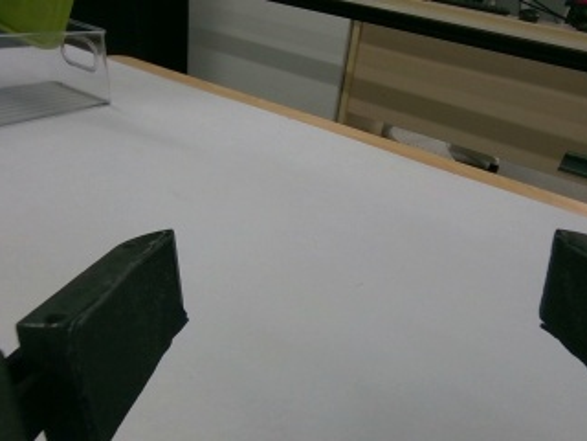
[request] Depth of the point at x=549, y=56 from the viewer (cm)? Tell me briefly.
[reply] Seen from the camera, the point at x=549, y=56 lies at a depth of 88.0 cm.
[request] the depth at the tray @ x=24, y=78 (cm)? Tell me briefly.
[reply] The tray @ x=24, y=78 appears at a camera distance of 37.0 cm.
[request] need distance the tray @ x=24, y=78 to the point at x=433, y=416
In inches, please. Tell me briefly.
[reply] A straight line from the tray @ x=24, y=78 to the point at x=433, y=416 would be 16.4 in long.
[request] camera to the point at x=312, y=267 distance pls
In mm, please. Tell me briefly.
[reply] The z-distance from the camera to the point at x=312, y=267 is 251 mm.
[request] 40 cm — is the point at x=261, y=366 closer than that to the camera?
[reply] Yep.
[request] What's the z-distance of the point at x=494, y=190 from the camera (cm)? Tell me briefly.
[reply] The z-distance from the camera to the point at x=494, y=190 is 37.7 cm.
